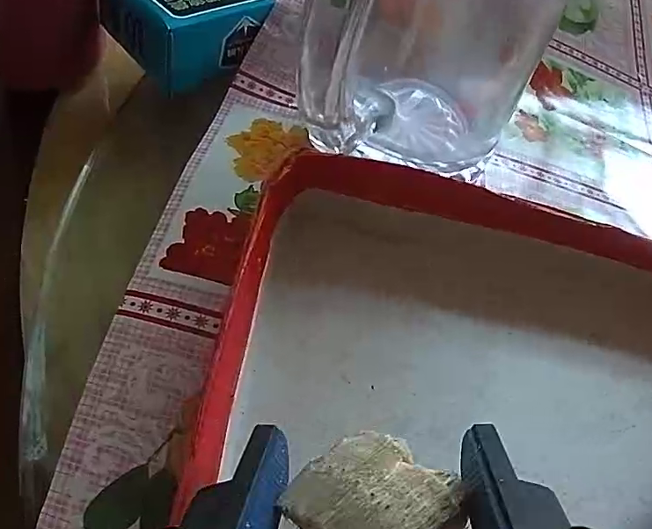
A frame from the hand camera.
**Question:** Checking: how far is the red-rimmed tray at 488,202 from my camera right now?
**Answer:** 7.1 inches from the camera.

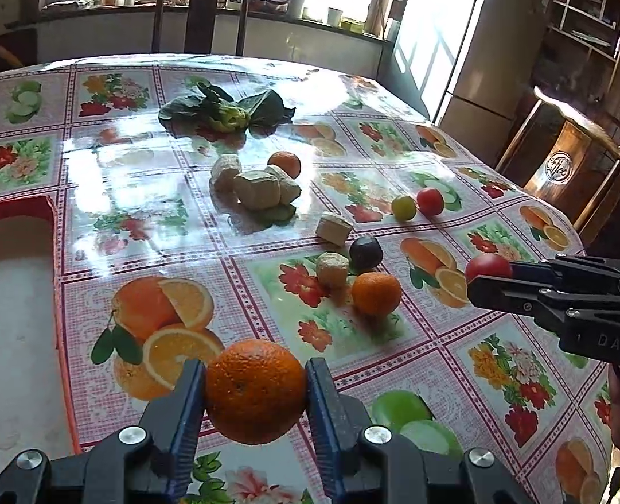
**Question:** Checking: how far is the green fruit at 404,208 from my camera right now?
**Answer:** 14.3 inches from the camera.

